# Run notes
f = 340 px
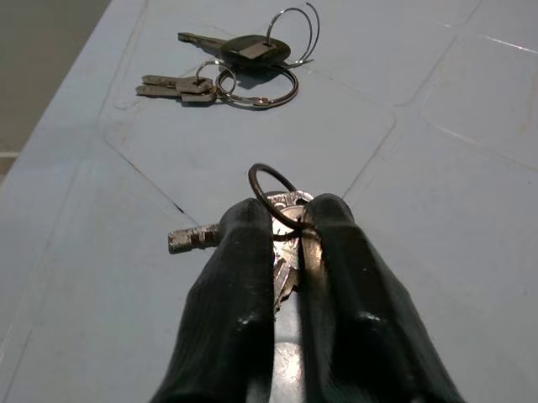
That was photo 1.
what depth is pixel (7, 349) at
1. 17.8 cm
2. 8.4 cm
2
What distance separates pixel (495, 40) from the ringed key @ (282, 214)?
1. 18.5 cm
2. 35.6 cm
1
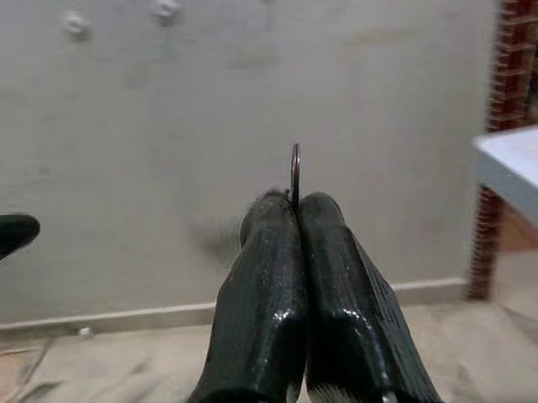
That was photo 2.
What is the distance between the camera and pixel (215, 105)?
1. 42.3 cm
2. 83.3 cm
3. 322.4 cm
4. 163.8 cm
2
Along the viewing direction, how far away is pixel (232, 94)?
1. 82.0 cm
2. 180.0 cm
1
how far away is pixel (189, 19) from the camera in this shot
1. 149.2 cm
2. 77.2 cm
2
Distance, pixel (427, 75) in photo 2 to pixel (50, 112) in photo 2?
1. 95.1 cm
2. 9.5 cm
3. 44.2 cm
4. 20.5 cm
1
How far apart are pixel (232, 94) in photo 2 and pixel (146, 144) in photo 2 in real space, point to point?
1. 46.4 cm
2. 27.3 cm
2
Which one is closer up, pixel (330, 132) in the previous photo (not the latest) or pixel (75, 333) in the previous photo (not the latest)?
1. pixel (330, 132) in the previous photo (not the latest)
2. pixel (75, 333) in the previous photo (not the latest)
2
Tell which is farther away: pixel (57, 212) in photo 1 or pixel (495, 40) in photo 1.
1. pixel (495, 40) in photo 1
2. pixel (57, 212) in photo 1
1
